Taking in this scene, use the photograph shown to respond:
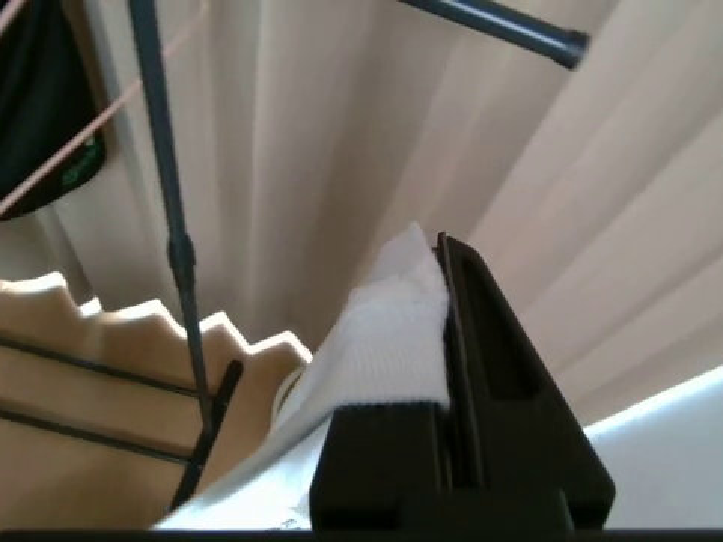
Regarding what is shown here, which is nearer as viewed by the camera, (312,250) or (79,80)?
(79,80)

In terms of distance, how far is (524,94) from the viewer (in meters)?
0.621

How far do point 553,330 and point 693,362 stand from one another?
0.296 m

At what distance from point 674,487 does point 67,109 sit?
4.362 feet

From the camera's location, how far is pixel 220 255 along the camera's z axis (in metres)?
1.182

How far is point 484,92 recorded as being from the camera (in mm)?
638

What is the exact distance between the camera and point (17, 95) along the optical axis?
64.6 centimetres

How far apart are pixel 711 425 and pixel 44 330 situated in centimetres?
162.5

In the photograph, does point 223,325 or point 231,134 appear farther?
point 223,325

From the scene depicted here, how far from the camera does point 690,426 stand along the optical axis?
101.8 cm

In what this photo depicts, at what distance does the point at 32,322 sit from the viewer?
1.369 metres

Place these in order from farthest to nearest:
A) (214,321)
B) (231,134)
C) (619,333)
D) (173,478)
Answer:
(214,321)
(173,478)
(619,333)
(231,134)

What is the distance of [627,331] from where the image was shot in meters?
0.980

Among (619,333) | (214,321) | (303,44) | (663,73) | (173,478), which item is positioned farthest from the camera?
(214,321)

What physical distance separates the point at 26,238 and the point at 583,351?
4.488ft

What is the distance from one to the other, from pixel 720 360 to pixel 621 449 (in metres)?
0.391

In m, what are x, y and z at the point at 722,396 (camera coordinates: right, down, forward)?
(0.746, 0.260, 0.959)

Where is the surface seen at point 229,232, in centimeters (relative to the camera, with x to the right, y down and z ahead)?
(-27.7, -8.1, 107.4)

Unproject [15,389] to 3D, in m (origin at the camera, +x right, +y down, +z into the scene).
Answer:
(-0.852, 0.293, 1.270)

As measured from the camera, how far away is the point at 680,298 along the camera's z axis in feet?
2.810

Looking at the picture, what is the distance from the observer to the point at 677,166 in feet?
2.095

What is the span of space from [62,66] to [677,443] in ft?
4.351
